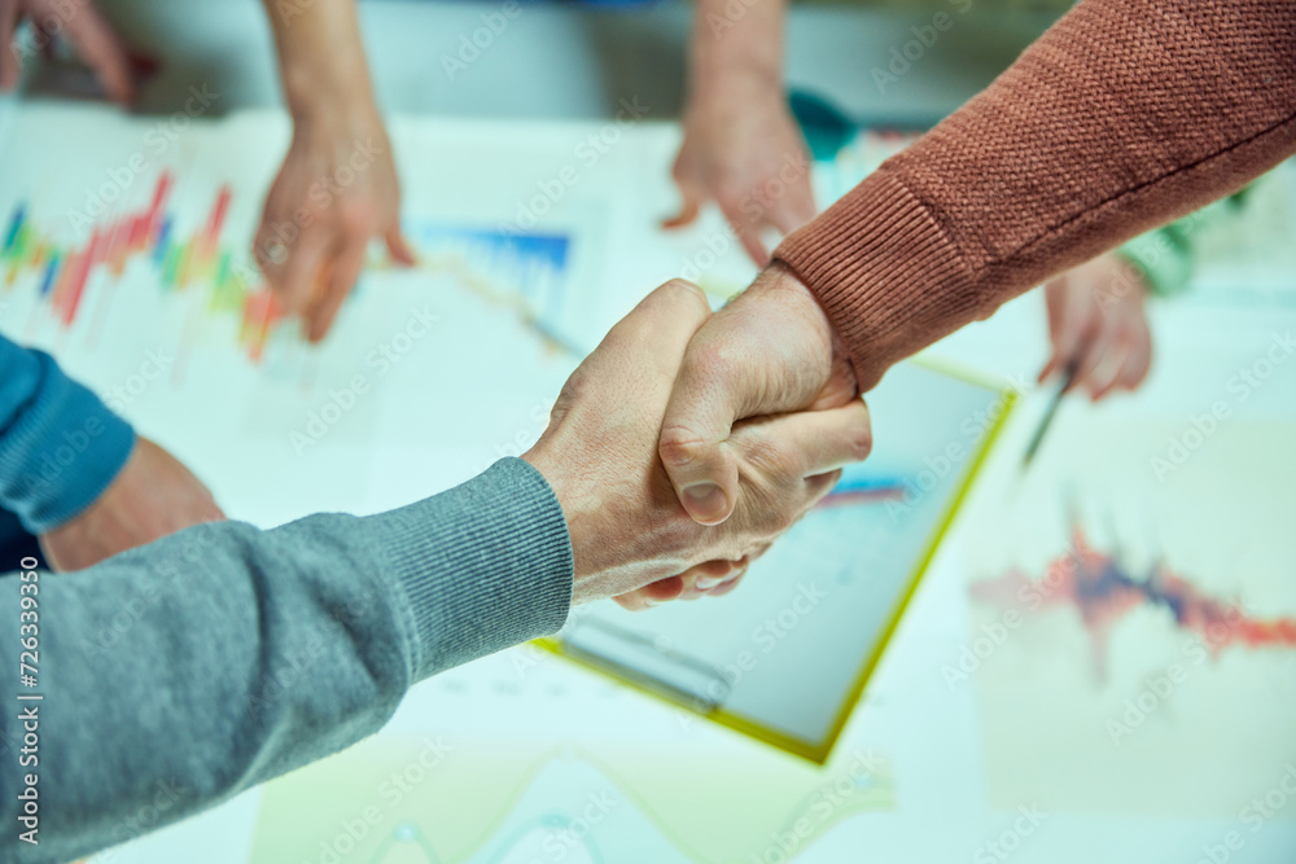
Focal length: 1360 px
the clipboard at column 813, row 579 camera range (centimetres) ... 72.1
